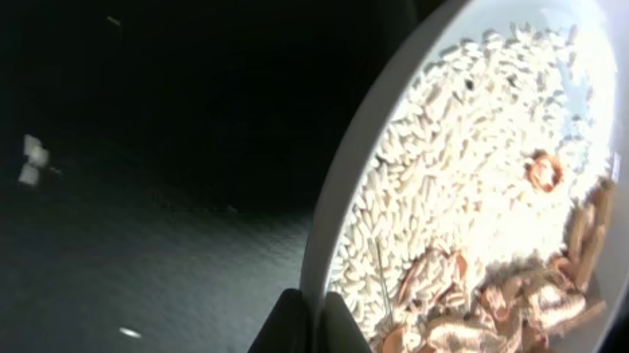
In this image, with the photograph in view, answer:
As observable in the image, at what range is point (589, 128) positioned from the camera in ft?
0.513

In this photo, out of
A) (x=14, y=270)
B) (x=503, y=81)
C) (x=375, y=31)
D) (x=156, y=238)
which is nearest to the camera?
(x=503, y=81)

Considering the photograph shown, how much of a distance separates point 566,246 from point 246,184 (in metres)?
0.132

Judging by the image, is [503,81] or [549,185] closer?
[503,81]

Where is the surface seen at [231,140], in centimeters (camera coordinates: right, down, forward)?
(-3.6, -1.6, 18.8)

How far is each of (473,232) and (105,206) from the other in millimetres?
134

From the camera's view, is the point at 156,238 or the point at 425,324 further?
the point at 156,238

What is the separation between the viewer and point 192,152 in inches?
7.10

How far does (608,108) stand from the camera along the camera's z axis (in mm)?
157

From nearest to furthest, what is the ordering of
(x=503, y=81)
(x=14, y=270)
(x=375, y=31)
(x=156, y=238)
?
1. (x=503, y=81)
2. (x=14, y=270)
3. (x=156, y=238)
4. (x=375, y=31)

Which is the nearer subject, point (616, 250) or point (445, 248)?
point (445, 248)

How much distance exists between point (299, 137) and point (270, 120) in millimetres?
17

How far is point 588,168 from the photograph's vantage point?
0.162 meters

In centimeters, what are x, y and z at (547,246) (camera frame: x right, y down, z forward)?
(8.7, 2.6, 16.4)

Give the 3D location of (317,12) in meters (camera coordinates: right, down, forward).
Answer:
(0.001, -0.076, 0.197)

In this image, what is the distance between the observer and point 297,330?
0.076 metres

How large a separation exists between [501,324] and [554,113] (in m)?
0.076

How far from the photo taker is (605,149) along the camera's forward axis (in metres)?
0.162

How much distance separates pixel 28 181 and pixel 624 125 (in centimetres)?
21.5

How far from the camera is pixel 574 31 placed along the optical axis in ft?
0.453

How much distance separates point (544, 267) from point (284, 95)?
0.127 m

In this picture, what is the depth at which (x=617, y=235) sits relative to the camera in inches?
6.73

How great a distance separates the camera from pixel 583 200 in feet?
0.543
